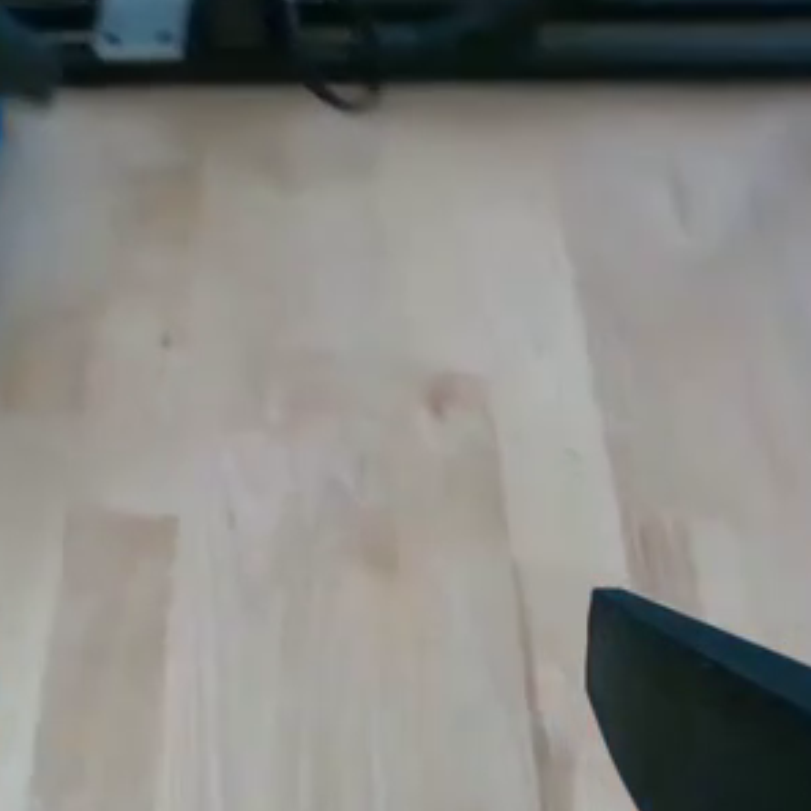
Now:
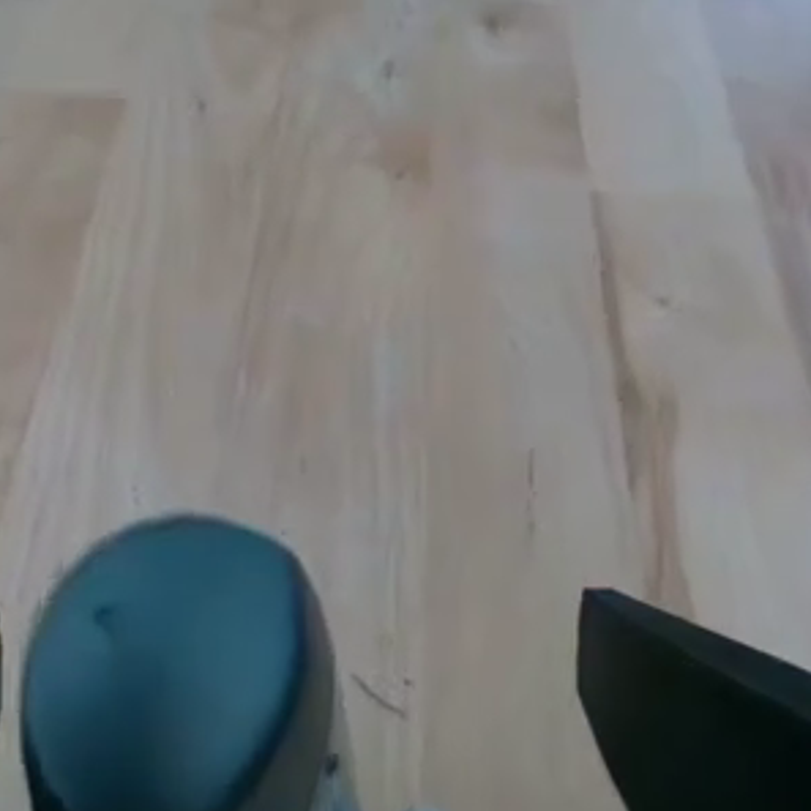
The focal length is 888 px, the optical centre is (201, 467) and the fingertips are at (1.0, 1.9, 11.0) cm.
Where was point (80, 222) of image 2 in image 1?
[159, 640]
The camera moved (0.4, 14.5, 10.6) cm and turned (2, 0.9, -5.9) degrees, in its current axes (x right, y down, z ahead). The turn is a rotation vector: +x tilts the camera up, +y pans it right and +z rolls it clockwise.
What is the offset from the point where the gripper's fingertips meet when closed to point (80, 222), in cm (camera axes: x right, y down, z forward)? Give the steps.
Match in image 1: (159, 640)
Lens distortion: small
With the camera's turn undone = (159, 640) rotated by (-2, -0.9, 5.9) degrees = (125, 667)
Shift in y = 667 − 222 = 445 px
Pixels from centre = 667 − 467 = 200 px
Depth = (focal length × move down − pixels from centre × move ahead) ÷ shift = (888 × 14.5 − 200 × 10.6) ÷ 445 = (12876 − 2120) ÷ 445 = 10756 ÷ 445 = 24.2 cm
Right of the camera = (x − centre x) × depth ÷ focal length = (80 − 201) × 24.2 ÷ 888 = -3.3 cm
Down from the camera = (y − centre y) × depth ÷ focal length = (222 − 467) × 24.2 ÷ 888 = -6.7 cm
From the fingertips = (right, down, depth) − fingertips = (-3.3, -6.7, 24.2) − (1.0, 1.9, 11.0) = (-4.3, -8.6, 13.2) cm
Between the fingers? no
